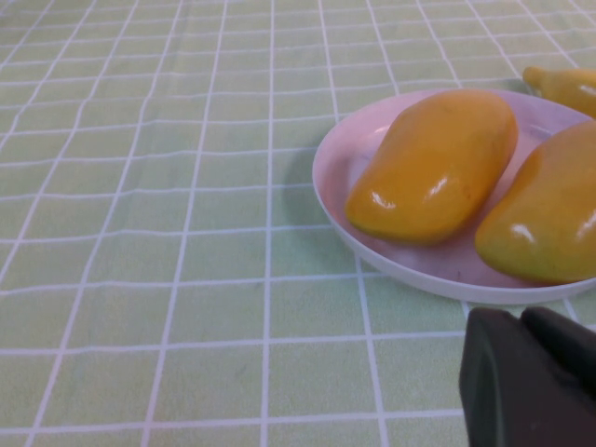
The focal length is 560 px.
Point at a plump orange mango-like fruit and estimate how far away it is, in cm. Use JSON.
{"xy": [440, 162], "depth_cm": 27.8}
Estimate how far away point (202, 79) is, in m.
0.471
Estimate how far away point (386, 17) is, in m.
0.549
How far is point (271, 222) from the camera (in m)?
0.332
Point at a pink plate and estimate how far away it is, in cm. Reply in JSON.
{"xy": [450, 270], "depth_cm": 29.1}
